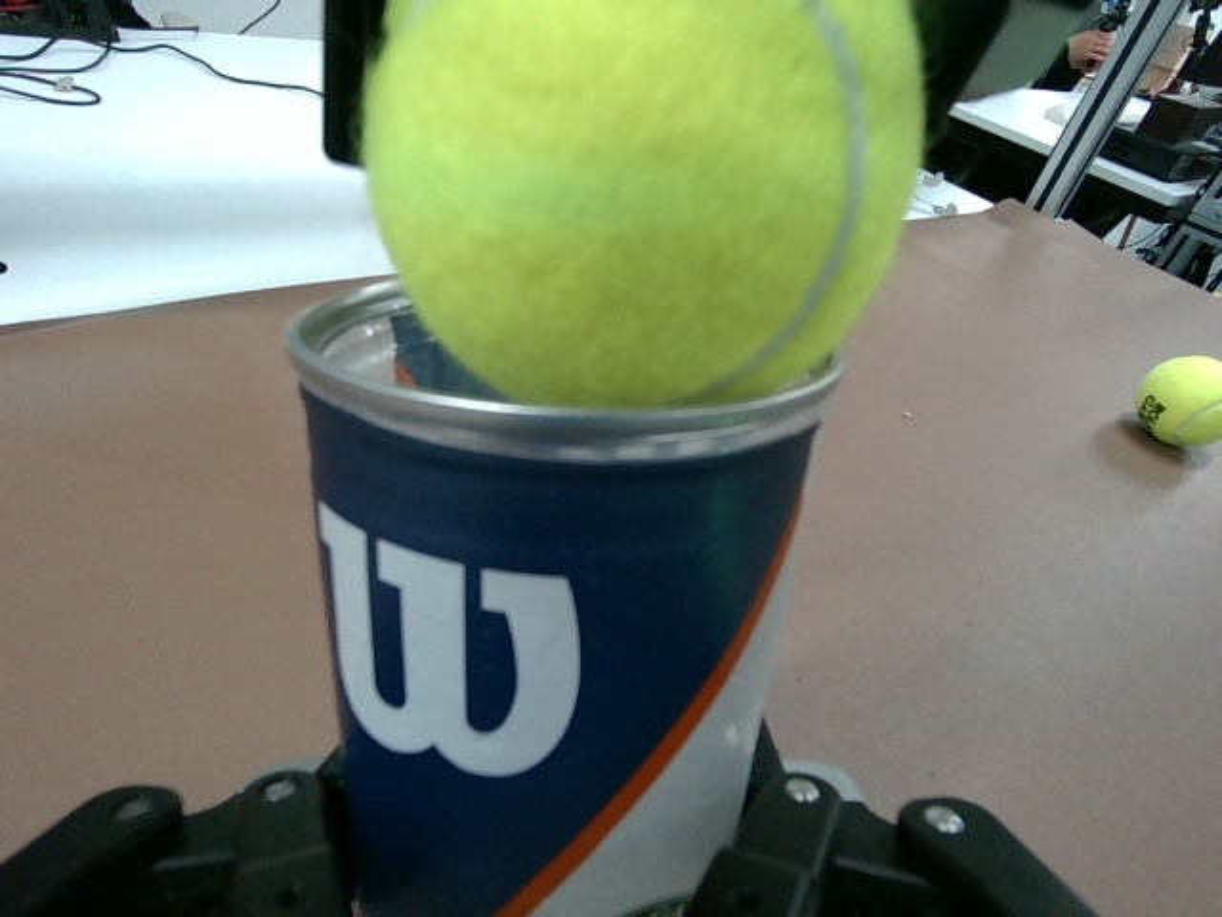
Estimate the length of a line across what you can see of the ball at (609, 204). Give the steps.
True size ≈ 5.5 cm
Edges: (371, 204), (907, 204)
Apparent size = 907 − 371 = 536 px
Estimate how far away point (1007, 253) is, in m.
0.833
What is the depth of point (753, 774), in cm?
12.3
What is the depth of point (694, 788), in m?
0.095
